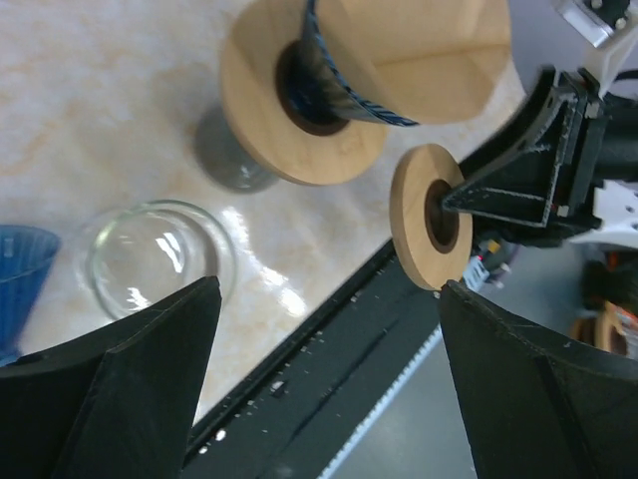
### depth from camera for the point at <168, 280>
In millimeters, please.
326 mm

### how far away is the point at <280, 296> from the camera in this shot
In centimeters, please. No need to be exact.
38 cm

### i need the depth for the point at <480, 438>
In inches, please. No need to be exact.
4 in

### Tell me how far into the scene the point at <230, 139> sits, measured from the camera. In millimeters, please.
358 mm

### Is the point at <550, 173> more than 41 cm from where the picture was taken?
no

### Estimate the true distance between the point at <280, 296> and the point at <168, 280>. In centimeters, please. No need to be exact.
11 cm

